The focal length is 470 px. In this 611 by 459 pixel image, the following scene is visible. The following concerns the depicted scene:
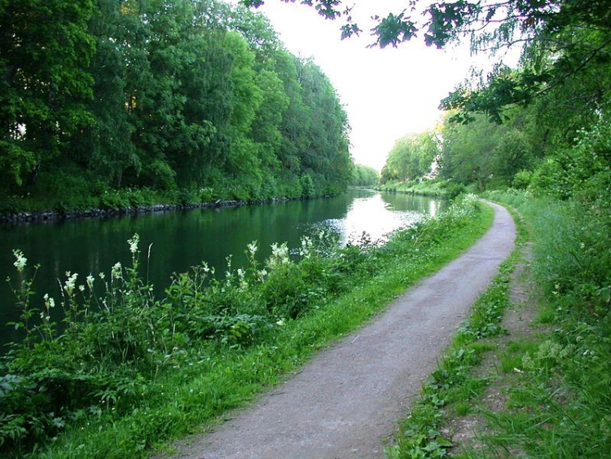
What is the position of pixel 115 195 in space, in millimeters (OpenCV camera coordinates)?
(-12706, -2286, 31656)

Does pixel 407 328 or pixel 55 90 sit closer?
pixel 407 328

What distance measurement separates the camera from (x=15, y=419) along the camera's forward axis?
13.1 feet

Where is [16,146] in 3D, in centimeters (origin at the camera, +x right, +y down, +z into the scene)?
(-1374, -395, 2255)

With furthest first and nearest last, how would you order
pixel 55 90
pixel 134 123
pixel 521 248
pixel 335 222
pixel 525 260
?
pixel 134 123 → pixel 335 222 → pixel 55 90 → pixel 521 248 → pixel 525 260

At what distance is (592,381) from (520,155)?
153 ft

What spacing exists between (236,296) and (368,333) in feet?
7.91

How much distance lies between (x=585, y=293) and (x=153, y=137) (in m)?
34.8

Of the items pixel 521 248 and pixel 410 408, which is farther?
pixel 521 248

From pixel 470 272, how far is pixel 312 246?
3.67 metres

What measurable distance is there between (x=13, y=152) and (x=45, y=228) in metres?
3.78

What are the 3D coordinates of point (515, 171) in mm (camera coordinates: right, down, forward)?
(20763, -5725, 46906)

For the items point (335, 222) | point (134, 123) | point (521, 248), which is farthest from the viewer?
point (134, 123)

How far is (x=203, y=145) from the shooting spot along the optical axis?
125ft

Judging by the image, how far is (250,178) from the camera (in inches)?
1905

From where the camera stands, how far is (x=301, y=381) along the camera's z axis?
17.1 feet

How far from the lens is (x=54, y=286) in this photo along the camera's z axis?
1159 centimetres

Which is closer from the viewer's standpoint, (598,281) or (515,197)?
(598,281)

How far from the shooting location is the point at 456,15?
16.5 feet

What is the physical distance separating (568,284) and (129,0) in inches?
1449

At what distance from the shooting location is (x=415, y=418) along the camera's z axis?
4.03m

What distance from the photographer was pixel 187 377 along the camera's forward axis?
5.42 meters

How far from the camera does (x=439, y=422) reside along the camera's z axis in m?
3.92
